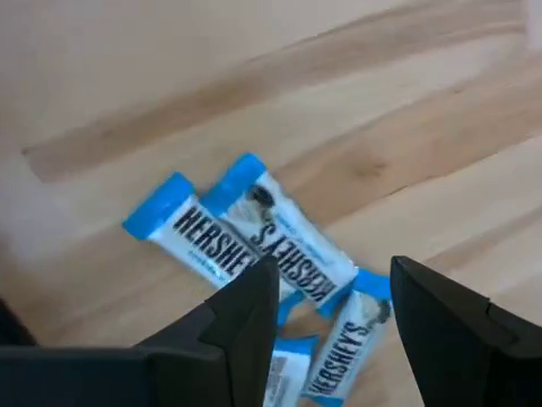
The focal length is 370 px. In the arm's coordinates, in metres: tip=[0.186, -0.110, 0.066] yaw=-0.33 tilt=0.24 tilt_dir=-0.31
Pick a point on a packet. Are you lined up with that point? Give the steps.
Packet: pixel (356, 335)
Going straight down, the gripper lands at: (290, 199)
Offset right in the picture: about 0.034 m
Offset up in the picture: about -0.079 m
Picture right, in the arm's axes = (cos(yaw), sin(yaw)) = (cos(-0.33), sin(-0.33)) = (0.946, -0.324)
Picture up, in the arm's axes = (-sin(yaw), cos(yaw)) = (0.324, 0.946)
Move = offset right * picture right + offset up * picture up = 0.034 * (0.946, -0.324) + (-0.079) * (0.324, 0.946) = (0.007, -0.086) m
New position = tip + move = (0.186, -0.110) + (0.007, -0.086) = (0.193, -0.196) m
Distance to move = sqrt(0.007^2 + (-0.086)^2) = 0.086 m
Lined up (within 0.02 m)? 0.086 >= 0.02, so no
